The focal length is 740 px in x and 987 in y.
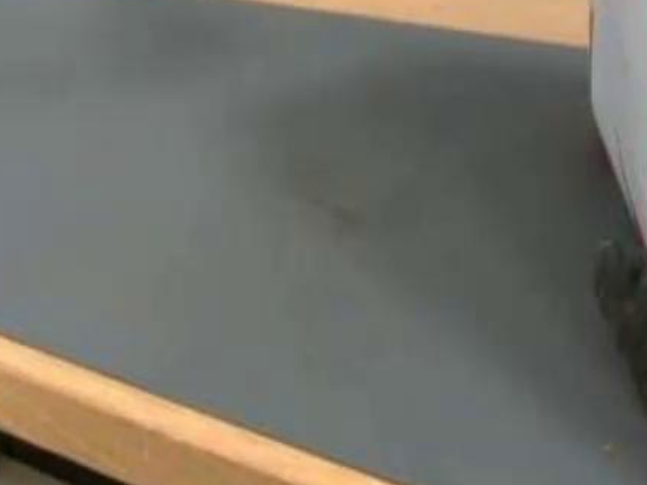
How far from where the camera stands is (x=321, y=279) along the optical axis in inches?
12.18

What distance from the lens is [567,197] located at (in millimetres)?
379

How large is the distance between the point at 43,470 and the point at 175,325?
45.29 inches

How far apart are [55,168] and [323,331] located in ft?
0.55

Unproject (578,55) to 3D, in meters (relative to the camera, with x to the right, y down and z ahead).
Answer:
(0.174, -0.098, 0.543)

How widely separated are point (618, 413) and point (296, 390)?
0.359 feet

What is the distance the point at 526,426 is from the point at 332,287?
0.09m

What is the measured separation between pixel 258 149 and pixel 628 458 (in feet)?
0.71

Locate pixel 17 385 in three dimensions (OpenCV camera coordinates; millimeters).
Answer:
(-113, 40, 260)

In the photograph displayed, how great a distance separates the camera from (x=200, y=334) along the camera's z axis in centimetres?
27.7

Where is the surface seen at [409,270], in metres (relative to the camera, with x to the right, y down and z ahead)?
(0.035, 0.009, 0.320)

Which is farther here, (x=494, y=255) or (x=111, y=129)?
(x=111, y=129)

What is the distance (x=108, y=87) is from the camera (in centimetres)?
45.4

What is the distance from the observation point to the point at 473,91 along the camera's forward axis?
48.0 centimetres

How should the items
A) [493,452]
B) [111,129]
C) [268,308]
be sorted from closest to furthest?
[493,452], [268,308], [111,129]

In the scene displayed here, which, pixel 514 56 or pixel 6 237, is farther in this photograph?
pixel 514 56

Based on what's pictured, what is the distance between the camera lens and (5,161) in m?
0.37

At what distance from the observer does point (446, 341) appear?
287 mm

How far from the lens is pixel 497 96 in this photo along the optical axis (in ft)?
1.56

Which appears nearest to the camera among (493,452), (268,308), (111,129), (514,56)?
(493,452)

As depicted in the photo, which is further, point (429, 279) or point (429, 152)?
point (429, 152)

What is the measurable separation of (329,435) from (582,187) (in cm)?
20.2

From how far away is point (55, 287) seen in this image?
291 millimetres
